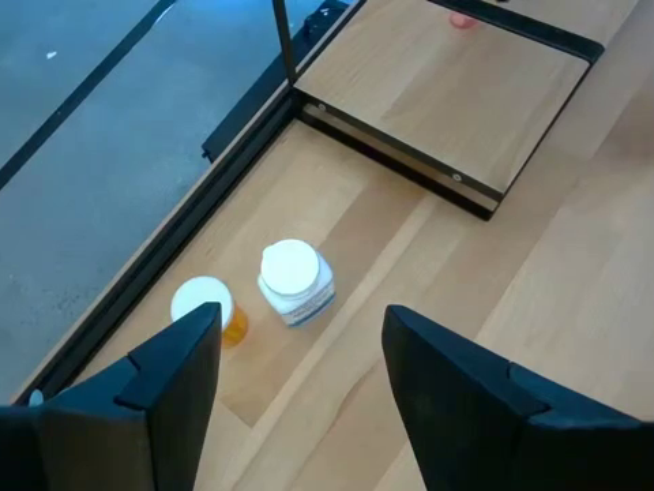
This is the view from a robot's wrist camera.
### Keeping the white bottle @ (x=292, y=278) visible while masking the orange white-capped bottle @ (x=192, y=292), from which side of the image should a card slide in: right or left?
Left.

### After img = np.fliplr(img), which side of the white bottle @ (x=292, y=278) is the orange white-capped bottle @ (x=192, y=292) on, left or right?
Right.

